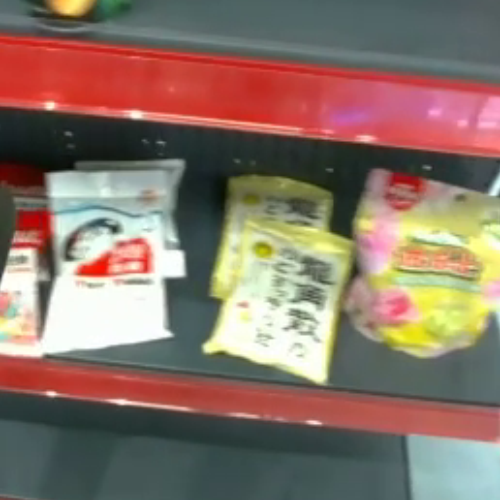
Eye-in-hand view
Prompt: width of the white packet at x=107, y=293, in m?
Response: About 0.117 m.

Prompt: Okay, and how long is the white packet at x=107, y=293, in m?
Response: About 0.213 m.

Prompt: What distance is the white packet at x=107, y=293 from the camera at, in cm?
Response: About 71.9 cm.

